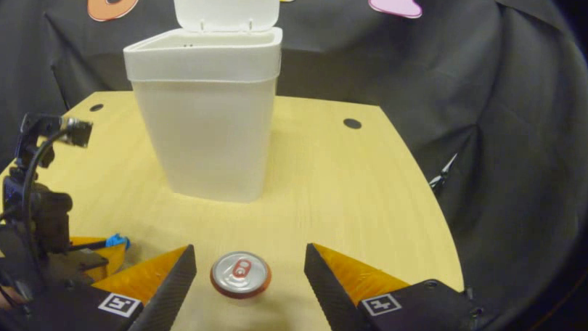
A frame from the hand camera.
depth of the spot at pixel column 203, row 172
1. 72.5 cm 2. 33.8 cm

2. 33.8 cm

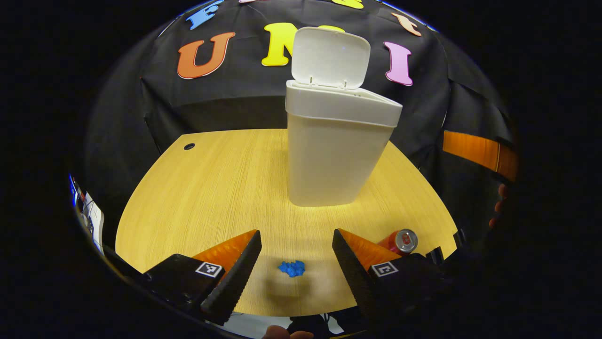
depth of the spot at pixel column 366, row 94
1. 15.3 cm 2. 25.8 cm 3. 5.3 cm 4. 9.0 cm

2. 25.8 cm

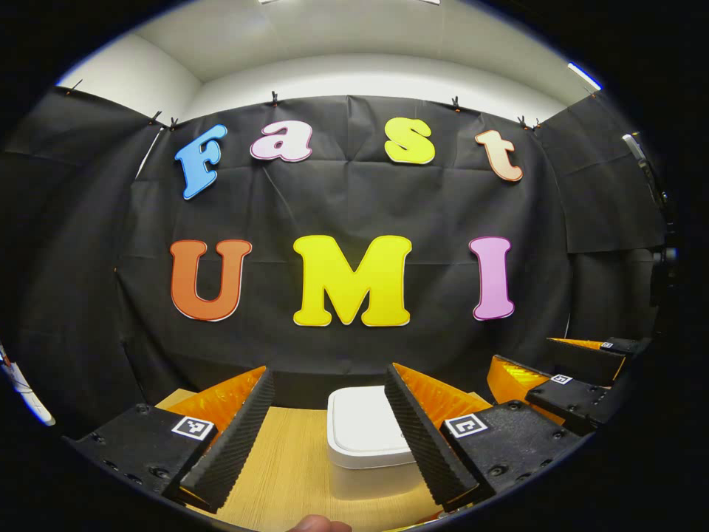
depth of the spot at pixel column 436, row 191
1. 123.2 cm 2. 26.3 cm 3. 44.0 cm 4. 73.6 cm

4. 73.6 cm

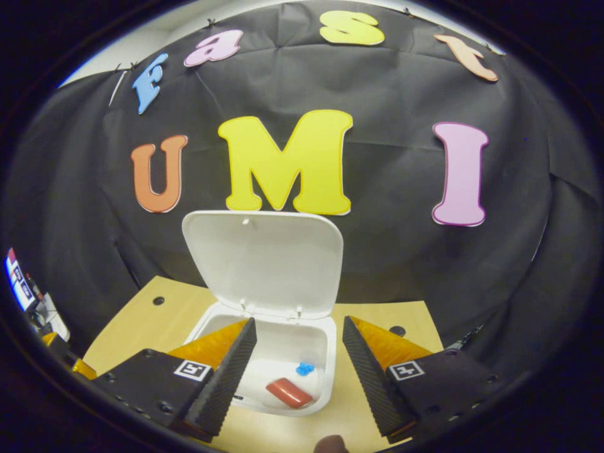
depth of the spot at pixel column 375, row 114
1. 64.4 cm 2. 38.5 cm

2. 38.5 cm

